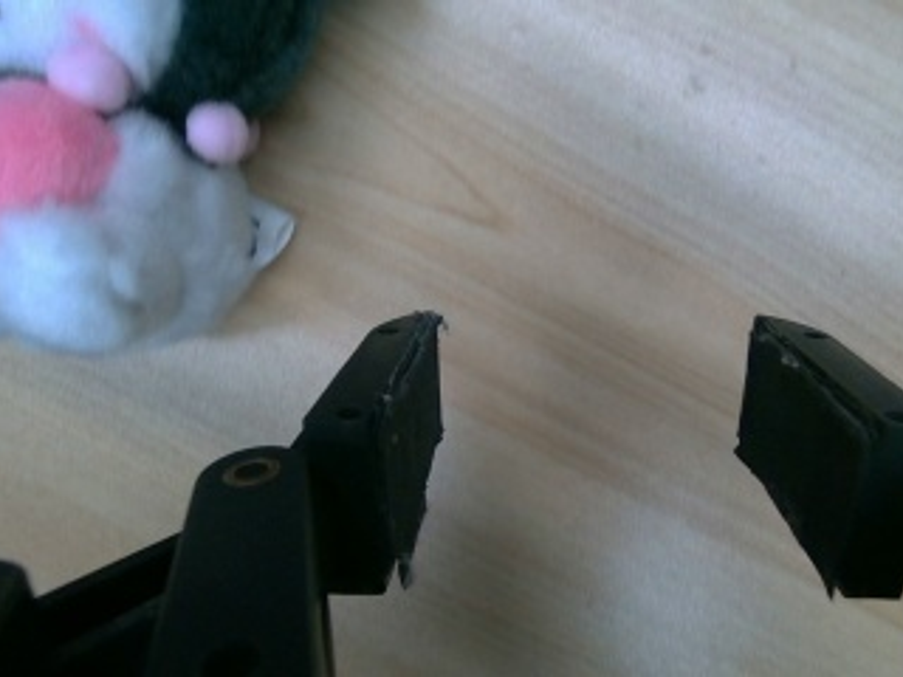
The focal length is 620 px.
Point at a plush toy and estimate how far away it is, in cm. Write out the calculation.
Location: (69, 184)
Endpoints: (110, 352), (118, 118)
Size in the image = sqrt((118 - 110)**2 + (352 - 118)**2) = 234 px
Physical size ~ 3.6 cm
Distance = focal length * physical size / size in the image = 620 * 3.6 / 234 = 9.5 cm
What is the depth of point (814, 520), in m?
0.080
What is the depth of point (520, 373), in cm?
14.0
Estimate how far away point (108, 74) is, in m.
0.091
